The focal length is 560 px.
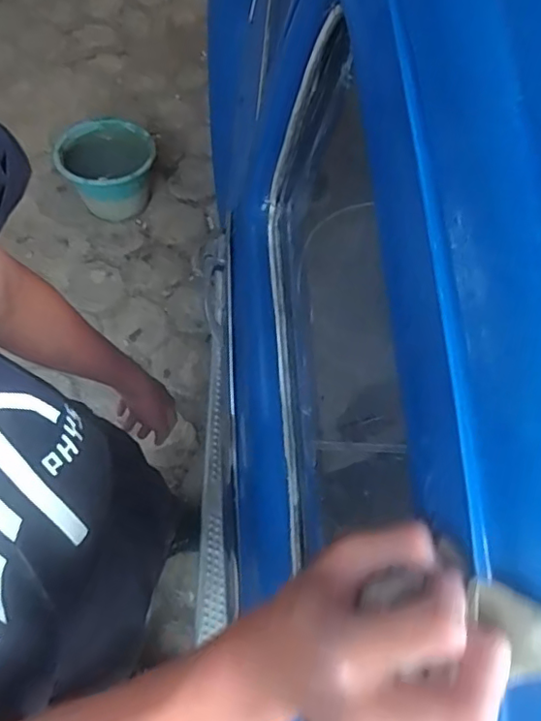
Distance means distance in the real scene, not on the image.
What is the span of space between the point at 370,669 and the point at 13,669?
254mm

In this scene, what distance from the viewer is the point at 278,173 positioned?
2.364 ft

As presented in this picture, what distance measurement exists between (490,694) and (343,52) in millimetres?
511

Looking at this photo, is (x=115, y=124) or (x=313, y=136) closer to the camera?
(x=313, y=136)

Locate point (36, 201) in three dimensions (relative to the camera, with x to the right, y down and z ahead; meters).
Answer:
(-0.754, -0.513, 1.818)

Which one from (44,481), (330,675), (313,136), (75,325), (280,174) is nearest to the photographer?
(330,675)

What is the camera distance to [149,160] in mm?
1737

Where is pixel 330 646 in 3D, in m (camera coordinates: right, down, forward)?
(0.025, 0.118, 0.233)

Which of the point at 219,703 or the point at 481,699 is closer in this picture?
the point at 481,699

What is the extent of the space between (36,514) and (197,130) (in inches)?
76.59

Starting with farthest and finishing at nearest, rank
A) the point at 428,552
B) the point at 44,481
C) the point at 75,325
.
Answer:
the point at 75,325
the point at 44,481
the point at 428,552

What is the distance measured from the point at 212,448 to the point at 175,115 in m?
1.378

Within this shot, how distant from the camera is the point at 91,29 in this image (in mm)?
2303

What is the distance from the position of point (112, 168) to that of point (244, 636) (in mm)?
1665

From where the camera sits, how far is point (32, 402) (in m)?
0.316

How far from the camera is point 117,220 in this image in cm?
187.4

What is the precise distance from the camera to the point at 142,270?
1799 mm

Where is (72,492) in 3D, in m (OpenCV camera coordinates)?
(-0.131, 0.087, 0.372)

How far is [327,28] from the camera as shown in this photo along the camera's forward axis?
0.536 meters

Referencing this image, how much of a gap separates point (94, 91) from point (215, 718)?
87.68 inches

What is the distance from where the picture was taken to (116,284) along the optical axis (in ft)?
5.775

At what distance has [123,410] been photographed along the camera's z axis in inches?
28.44

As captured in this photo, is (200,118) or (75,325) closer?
(75,325)
